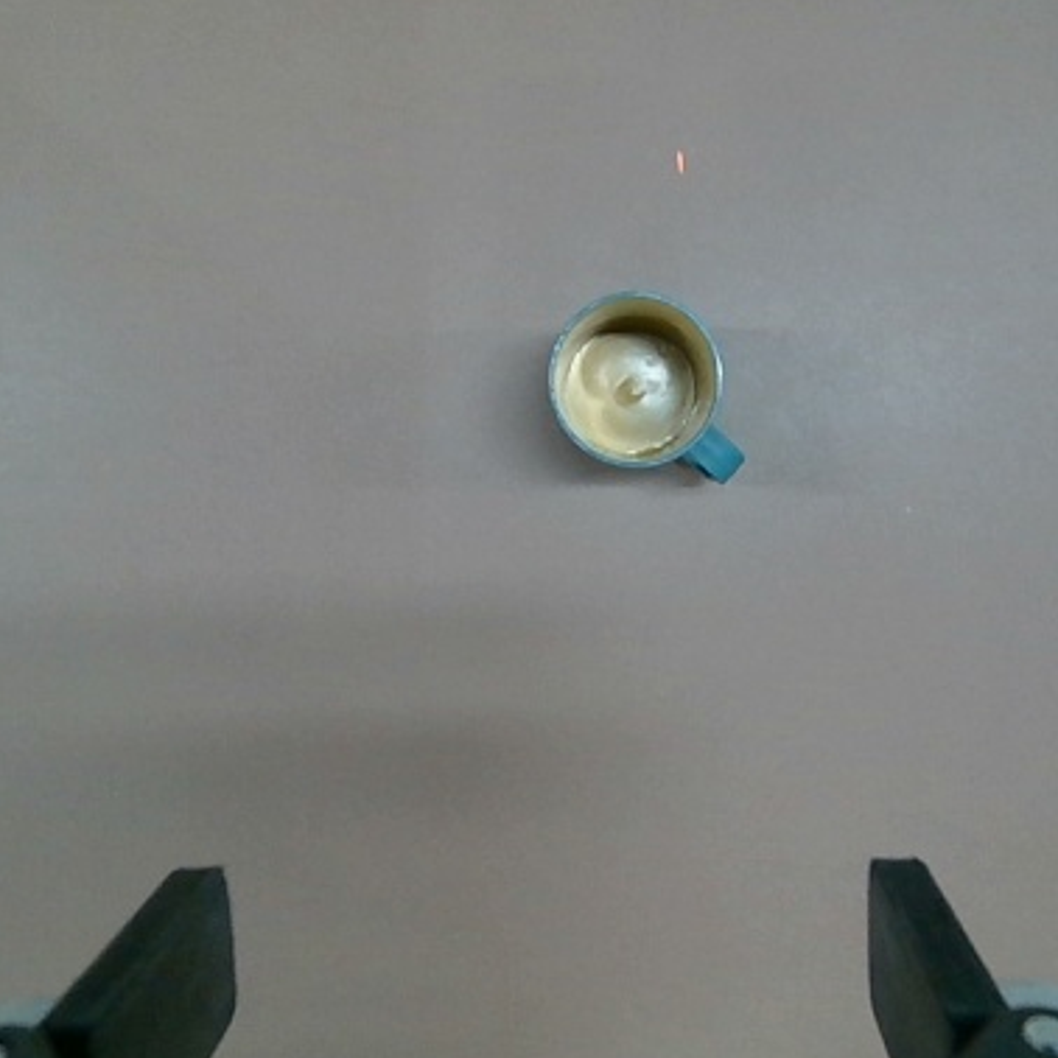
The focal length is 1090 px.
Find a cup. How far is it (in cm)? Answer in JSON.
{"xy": [636, 365], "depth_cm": 59.9}
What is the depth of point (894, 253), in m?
0.602
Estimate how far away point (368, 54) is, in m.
0.599
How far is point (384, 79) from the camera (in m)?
0.600
